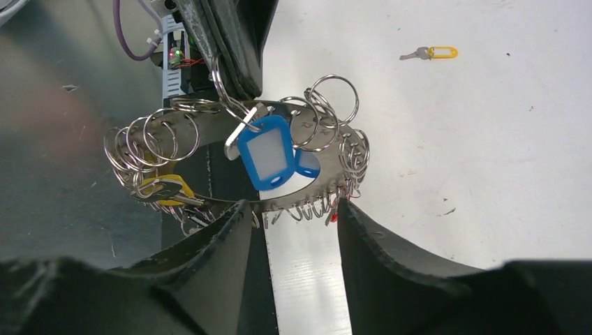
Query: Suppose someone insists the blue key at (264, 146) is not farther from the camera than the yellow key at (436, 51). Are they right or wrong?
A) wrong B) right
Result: B
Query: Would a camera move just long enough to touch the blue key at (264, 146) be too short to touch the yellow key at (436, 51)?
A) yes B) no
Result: A
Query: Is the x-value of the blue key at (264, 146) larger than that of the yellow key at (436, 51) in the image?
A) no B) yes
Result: A
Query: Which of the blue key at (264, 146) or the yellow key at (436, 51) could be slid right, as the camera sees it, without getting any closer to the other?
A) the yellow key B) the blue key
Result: A
